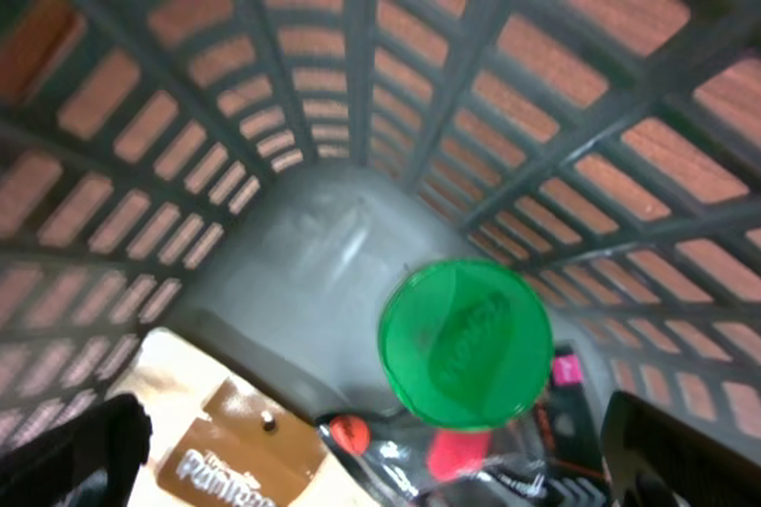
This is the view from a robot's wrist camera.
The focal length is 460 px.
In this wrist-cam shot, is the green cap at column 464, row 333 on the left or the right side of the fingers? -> right
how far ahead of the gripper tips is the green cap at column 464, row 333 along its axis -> 0.076 m
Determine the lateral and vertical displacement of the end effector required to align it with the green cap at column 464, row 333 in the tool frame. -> right by 0.035 m, then down by 0.034 m
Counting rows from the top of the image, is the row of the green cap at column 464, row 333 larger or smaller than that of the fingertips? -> smaller
